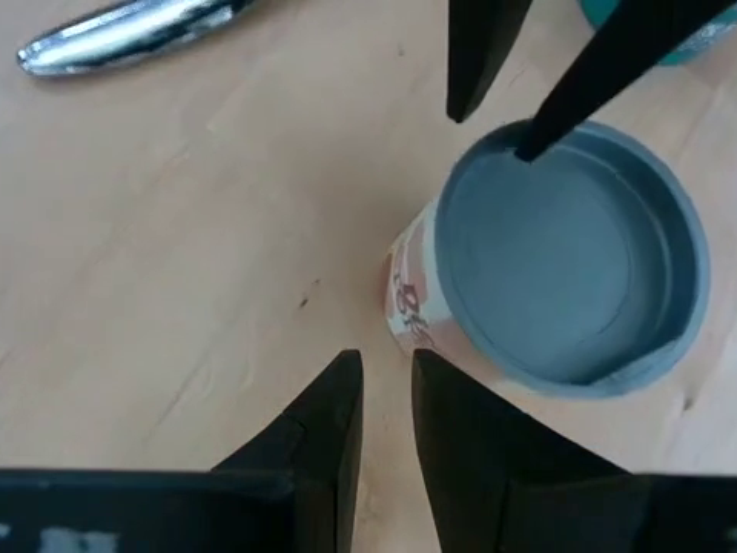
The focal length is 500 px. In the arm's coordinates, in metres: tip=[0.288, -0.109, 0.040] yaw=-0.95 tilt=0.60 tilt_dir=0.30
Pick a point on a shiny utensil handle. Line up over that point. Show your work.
Shiny utensil handle: at (134, 31)
Spot straight below the gripper: (340, 375)
Gap right in the picture ≈ -0.068 m
Gap up in the picture ≈ 0.106 m
Picture right, in the arm's axes = (cos(yaw), sin(yaw)) = (cos(-0.95), sin(-0.95)) = (0.582, -0.813)
Picture up, in the arm's axes = (-sin(yaw), cos(yaw)) = (0.813, 0.582)
Move = gap right × picture right + gap up × picture up = -0.068 × (0.582, -0.813) + 0.106 × (0.813, 0.582) = (0.047, 0.117) m
Goal = tip + move = (0.288, -0.109) + (0.047, 0.117) = (0.335, 0.008) m
Distance to move = √(0.047² + 0.117²) = 0.126 m
Lined up to begin with (within 0.02 m)? 0.126 ≥ 0.02, so no
